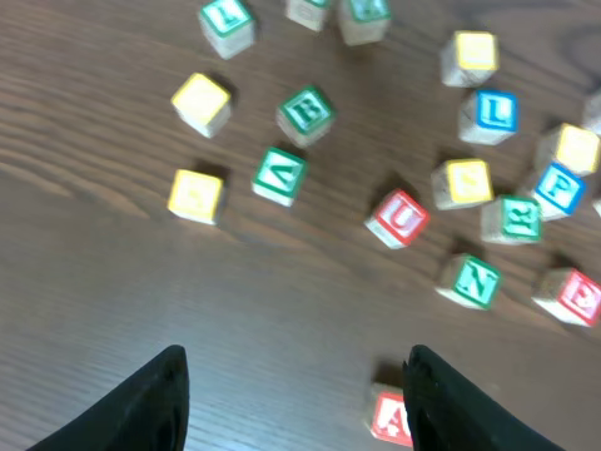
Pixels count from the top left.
Prompt: Placing cropped thumbnails of the blue-lettered block located at (488, 112) and the cube located at (397, 221) side by side in their original left-to-right order, which would be at the left end, the cube located at (397, 221) or the blue-lettered block located at (488, 112)?
A: the blue-lettered block
B: the cube
Response: B

Prompt: If motion from the cube located at (397, 221)'s position to the blue-lettered block located at (488, 112)'s position continued one more equal step, would it end up to the left or right of the blue-lettered block located at (488, 112)?
A: right
B: left
Response: A

